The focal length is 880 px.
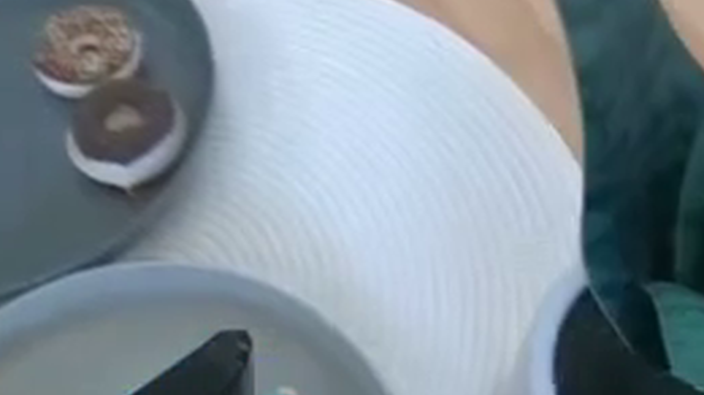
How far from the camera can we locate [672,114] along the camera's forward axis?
0.631 feet

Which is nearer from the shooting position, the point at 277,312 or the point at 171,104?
the point at 277,312

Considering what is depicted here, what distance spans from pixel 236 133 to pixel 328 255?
0.243 feet

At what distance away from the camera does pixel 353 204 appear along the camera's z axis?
14.08 inches

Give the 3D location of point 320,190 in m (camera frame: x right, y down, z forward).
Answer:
(-0.013, -0.002, 0.362)

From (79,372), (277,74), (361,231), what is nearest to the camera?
(79,372)

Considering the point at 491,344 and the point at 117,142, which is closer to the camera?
the point at 491,344

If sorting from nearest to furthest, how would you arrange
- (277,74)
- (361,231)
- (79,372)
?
(79,372)
(361,231)
(277,74)

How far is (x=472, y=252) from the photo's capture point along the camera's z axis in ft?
1.120

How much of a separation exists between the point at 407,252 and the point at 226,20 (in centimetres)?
15.2

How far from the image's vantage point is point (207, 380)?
88 mm

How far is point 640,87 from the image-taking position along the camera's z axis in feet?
0.602

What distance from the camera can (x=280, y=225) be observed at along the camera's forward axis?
1.163ft

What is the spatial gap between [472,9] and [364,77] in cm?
6.4

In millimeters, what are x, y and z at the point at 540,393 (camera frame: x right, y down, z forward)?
(51, 54, 238)

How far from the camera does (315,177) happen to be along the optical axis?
14.40 inches

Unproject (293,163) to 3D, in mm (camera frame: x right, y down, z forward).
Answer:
(-25, -14, 371)

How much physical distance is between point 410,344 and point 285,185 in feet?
0.289

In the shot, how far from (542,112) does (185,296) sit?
0.554 ft

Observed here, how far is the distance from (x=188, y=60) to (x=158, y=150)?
0.054 m

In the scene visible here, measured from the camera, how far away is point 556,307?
25.5 centimetres

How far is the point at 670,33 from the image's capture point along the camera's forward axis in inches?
7.66

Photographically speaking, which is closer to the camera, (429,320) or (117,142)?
(429,320)
